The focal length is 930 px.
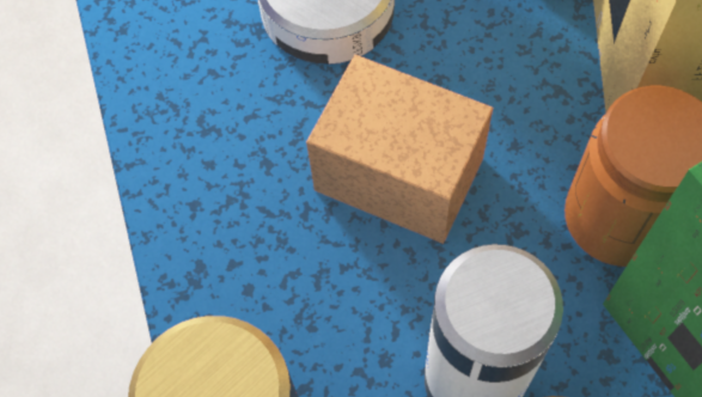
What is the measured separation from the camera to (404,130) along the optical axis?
0.496 m

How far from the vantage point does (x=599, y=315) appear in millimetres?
510

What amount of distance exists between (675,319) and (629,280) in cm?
3.3

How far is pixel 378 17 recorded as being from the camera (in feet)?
1.850

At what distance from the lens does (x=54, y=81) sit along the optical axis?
54.13 inches

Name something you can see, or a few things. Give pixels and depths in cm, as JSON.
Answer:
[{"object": "jar", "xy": [636, 168], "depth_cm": 43.9}, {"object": "box", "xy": [398, 147], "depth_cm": 49.2}]

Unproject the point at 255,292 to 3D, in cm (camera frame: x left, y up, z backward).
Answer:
(5.4, -5.3, -52.4)

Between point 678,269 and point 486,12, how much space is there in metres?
0.250

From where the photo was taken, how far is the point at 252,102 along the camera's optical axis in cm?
57.8

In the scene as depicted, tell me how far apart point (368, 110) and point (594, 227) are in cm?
13.7

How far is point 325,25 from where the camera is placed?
0.558m

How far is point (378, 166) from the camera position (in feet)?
1.600

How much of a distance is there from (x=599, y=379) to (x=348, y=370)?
0.137 m

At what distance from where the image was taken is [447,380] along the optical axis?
419 mm

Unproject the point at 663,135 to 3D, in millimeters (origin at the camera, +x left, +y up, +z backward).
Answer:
(-152, 31, -446)
